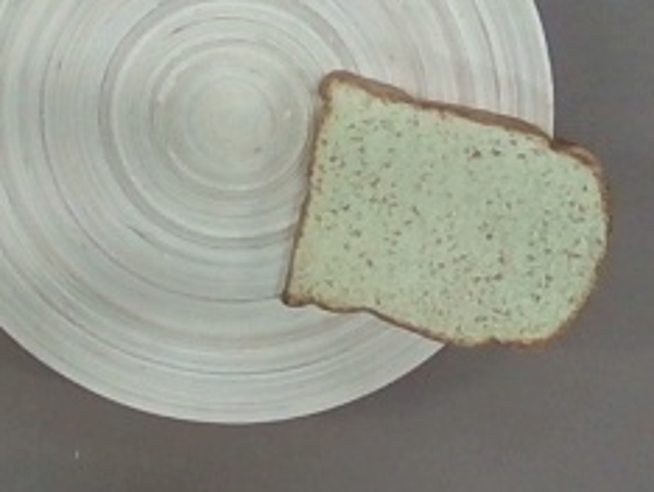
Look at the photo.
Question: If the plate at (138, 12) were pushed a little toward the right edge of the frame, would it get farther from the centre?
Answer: No.

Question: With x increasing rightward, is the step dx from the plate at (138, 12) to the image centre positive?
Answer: Yes.

